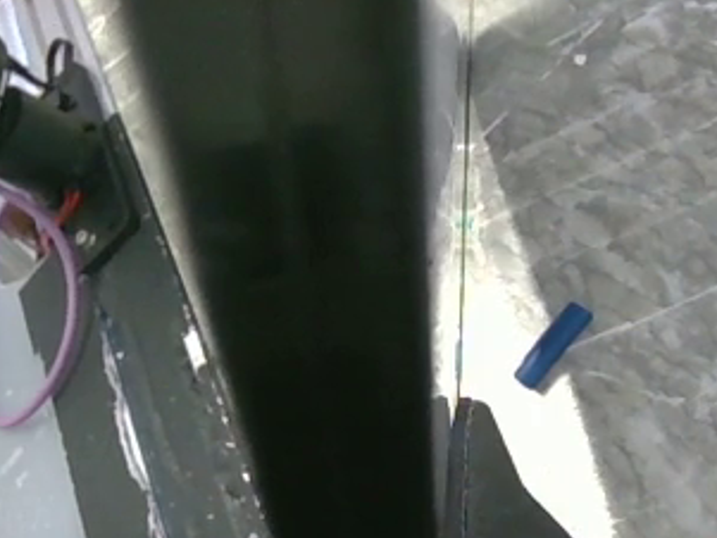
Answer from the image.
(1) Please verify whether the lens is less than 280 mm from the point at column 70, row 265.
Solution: No
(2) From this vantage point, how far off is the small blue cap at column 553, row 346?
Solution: About 386 mm
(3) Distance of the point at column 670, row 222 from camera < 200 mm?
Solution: No
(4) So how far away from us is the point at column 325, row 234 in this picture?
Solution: About 52 mm
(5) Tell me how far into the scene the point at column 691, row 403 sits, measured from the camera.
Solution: About 341 mm
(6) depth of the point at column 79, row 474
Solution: About 566 mm
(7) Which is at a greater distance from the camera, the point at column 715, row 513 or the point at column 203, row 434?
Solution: The point at column 203, row 434
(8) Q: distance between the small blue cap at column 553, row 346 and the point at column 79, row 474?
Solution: About 316 mm
